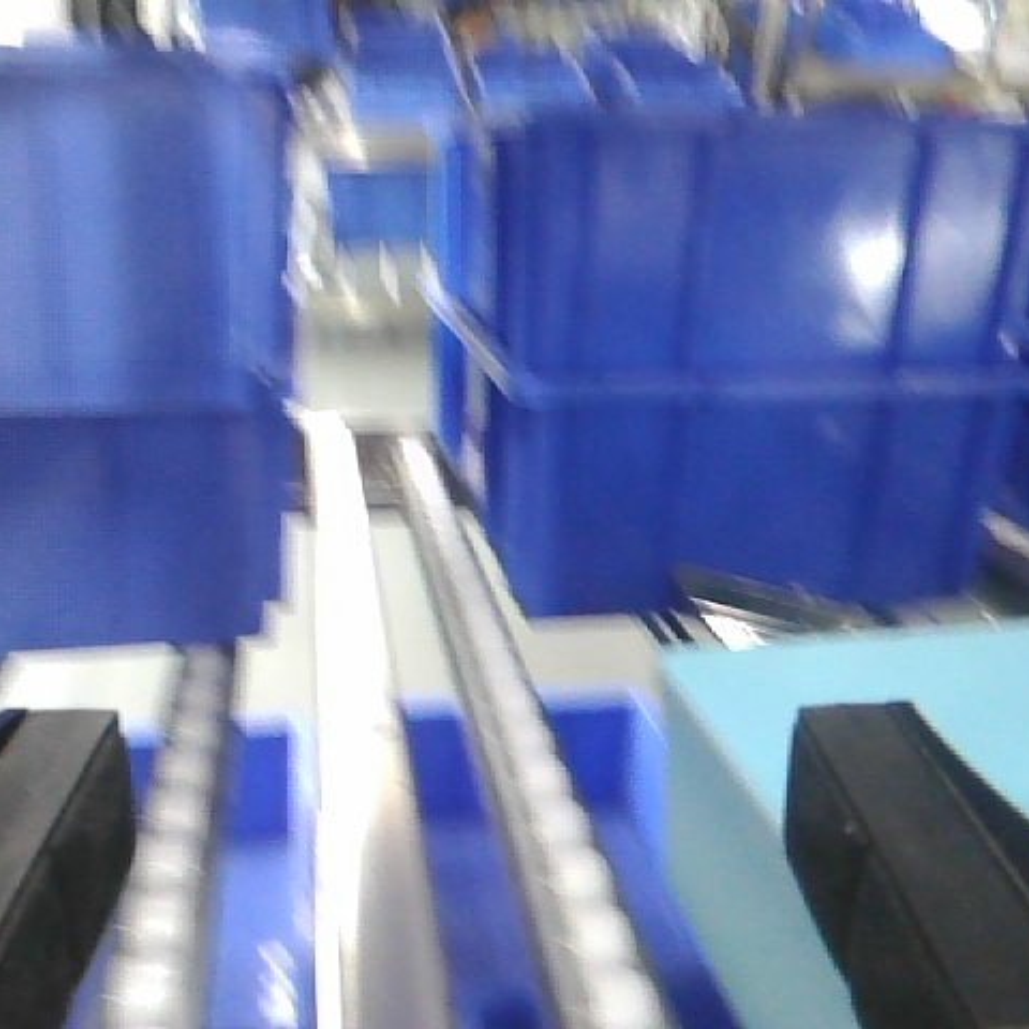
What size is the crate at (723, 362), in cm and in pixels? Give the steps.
Real size ≈ 48.0 cm
Opposite edges: (438, 365), (1010, 359)
Apparent size = √((1010 - 438)² + (365 - 359)²) = 572 px
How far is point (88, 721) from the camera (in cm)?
11.0
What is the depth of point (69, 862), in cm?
9.8
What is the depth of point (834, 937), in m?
0.099
